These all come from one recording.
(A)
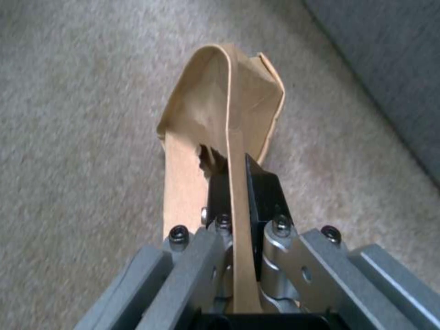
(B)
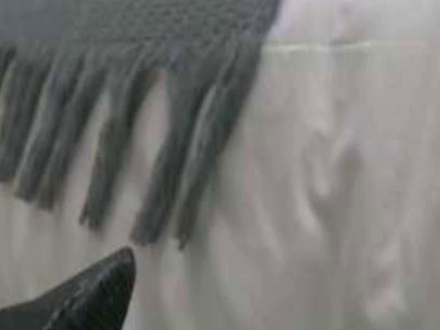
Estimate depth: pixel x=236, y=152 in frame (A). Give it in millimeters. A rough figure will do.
119

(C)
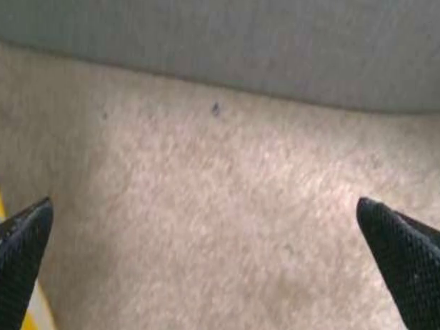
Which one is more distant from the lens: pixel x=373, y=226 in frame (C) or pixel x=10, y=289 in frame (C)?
pixel x=373, y=226 in frame (C)

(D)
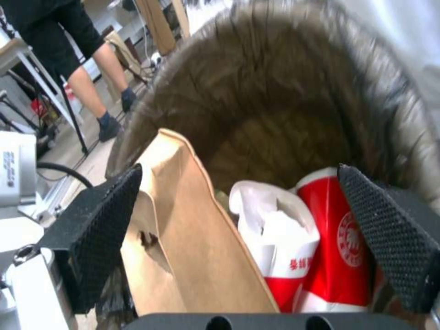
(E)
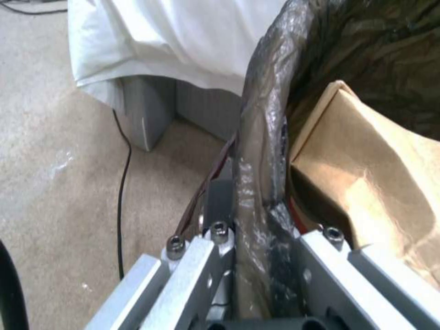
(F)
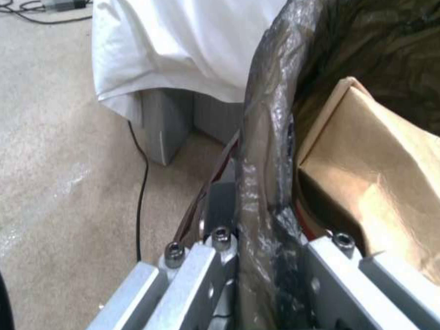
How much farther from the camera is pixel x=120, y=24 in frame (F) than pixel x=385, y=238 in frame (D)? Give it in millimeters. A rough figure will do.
269

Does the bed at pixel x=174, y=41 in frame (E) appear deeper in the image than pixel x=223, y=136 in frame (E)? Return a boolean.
false

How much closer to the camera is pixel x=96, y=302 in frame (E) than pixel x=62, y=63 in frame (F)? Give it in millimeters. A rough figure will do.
386

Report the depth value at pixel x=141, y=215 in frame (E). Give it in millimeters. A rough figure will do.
468

